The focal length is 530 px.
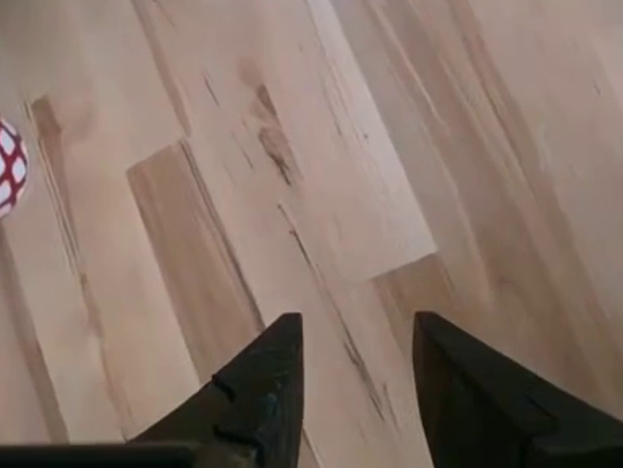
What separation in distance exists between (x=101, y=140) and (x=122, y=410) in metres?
0.144

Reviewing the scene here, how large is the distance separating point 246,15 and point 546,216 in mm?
169

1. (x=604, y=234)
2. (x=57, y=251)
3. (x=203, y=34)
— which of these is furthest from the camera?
(x=57, y=251)

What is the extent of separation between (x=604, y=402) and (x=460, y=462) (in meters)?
0.161

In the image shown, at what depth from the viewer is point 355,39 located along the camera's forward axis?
0.801 ft

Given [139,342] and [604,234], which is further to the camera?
[139,342]

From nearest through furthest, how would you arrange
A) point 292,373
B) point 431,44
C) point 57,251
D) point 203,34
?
point 292,373 → point 431,44 → point 203,34 → point 57,251

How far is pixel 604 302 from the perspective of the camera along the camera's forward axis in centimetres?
20.7

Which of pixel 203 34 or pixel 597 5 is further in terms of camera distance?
pixel 203 34

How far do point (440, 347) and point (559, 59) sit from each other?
17.8 centimetres

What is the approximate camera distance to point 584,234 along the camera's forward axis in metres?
0.211

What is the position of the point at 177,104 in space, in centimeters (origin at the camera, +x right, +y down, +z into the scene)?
(-6.9, -6.6, 27.1)

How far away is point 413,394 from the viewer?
0.751ft

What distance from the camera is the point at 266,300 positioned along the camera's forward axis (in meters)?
0.252

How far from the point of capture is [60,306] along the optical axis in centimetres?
28.9

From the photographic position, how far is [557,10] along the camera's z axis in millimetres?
218

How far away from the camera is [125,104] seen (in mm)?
281

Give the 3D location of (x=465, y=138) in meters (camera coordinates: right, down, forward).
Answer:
(0.066, -0.041, 0.227)

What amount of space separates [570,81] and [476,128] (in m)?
0.041

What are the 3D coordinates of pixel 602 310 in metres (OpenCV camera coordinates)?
(0.116, 0.030, 0.207)

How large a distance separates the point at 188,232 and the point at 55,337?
0.101 meters

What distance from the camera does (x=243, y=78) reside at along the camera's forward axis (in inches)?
10.26

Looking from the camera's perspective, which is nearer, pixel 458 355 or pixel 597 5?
pixel 458 355
